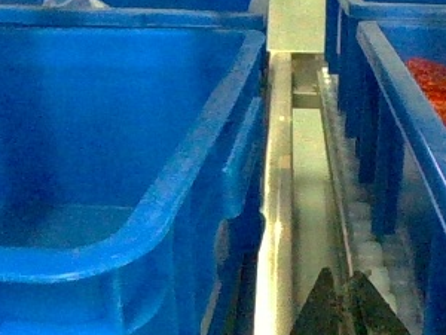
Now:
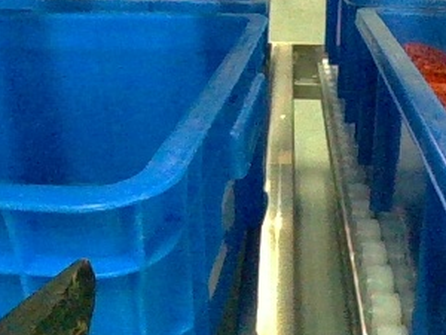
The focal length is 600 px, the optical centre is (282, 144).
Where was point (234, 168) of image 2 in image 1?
[227, 208]
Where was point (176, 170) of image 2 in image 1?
[160, 226]
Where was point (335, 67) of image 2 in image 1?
[335, 77]
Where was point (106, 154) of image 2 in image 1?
[96, 174]
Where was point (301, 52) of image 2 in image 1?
[299, 61]
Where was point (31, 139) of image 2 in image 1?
[19, 159]
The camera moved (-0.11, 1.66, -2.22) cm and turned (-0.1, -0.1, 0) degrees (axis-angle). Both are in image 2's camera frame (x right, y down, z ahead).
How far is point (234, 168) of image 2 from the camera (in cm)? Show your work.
In image 1: (227, 208)
Lens distortion: small
Corrected for the turn = (227, 208) rotated by (0.1, 0.1, 0) degrees = (228, 207)
Shift in y = 207 - 168 = 39 px
Pixels from centre = 207 - 144 = 63 px
Depth = (focal length · move down - pixels from centre · move ahead) / shift = (600 · 1.66 - 63 · (-2.22)) / 39 = (996 - (-139.86)) / 39 = 1135.86 / 39 = 29.1 cm
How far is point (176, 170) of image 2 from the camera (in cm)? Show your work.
In image 1: (160, 226)
Lens distortion: small
Corrected for the turn = (160, 226) rotated by (0.1, 0.1, 0) degrees = (161, 225)
Shift in y = 225 - 170 = 55 px
Pixels from centre = 225 - 144 = 81 px
Depth = (focal length · move down - pixels from centre · move ahead) / shift = (600 · 1.66 - 81 · (-2.22)) / 55 = (996 - (-179.82)) / 55 = 1175.82 / 55 = 21.4 cm
